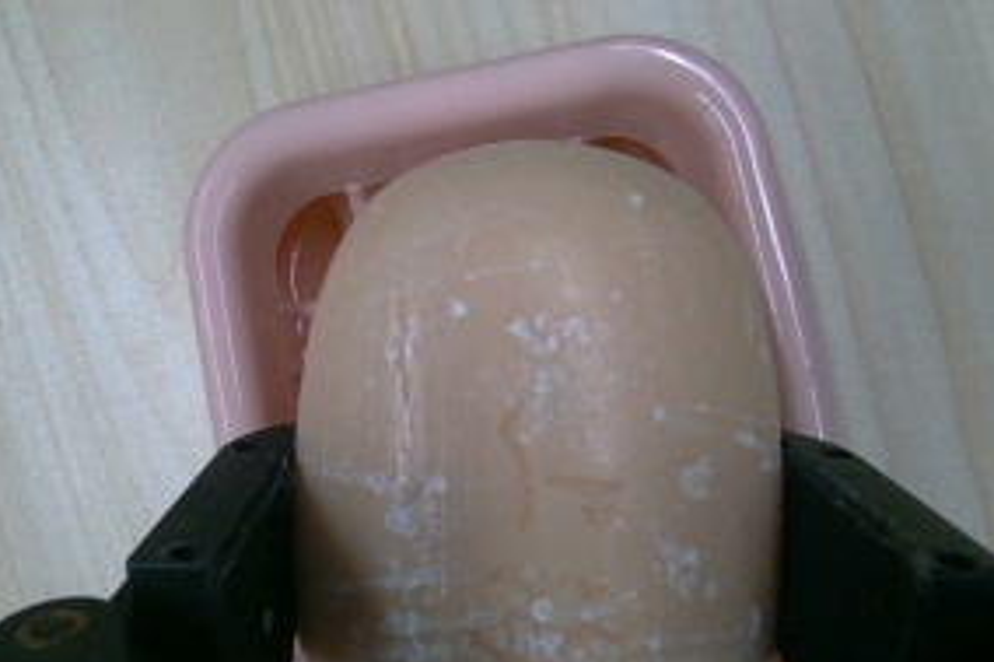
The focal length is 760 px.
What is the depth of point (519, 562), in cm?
7.3
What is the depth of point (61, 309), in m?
0.143
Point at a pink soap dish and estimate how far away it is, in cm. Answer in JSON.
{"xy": [628, 96], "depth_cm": 10.8}
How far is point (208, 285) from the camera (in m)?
0.108
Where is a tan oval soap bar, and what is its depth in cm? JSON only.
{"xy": [540, 443], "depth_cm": 7.3}
